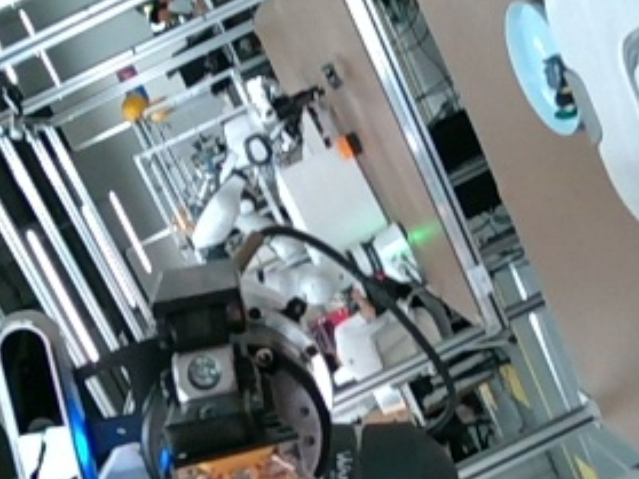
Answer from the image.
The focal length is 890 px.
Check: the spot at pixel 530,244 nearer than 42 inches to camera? No.
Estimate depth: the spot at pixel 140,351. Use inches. 14.3 inches.
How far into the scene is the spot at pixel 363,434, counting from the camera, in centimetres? 47.9 centimetres.
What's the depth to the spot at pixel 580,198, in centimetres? 130.7 centimetres.
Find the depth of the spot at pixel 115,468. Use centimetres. 35.4 centimetres.
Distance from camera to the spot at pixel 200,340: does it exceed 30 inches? No.
